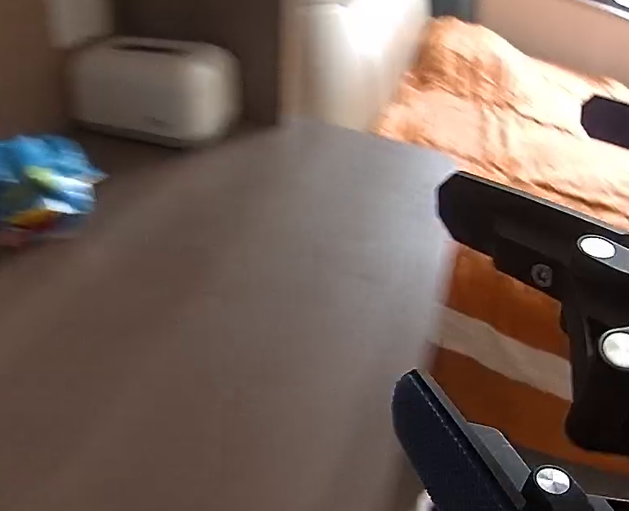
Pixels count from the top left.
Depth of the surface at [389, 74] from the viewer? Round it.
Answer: Roughly 1.20 meters.
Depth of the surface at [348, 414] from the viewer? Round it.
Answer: Roughly 0.28 meters.
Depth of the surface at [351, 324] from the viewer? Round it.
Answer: Roughly 0.34 meters.
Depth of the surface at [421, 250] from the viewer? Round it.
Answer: Roughly 0.41 meters.
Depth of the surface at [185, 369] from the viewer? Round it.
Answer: Roughly 0.29 meters.
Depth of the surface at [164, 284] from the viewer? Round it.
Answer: Roughly 0.35 meters.
